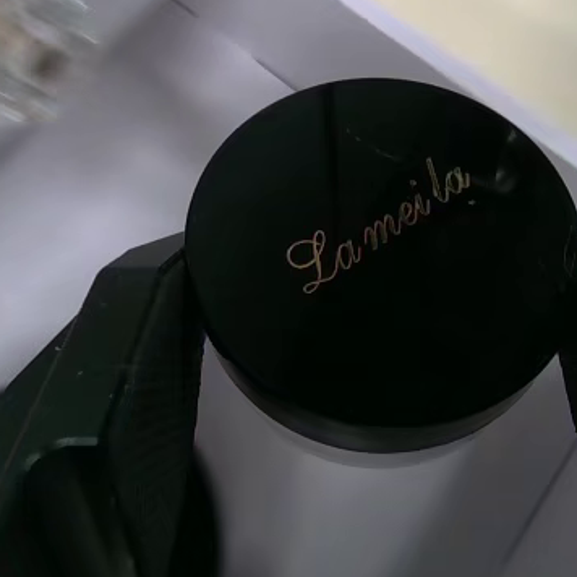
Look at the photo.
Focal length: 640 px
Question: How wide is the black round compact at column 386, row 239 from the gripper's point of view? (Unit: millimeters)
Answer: 49 millimeters.

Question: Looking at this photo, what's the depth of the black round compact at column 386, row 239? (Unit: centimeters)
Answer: 8.0 centimeters.

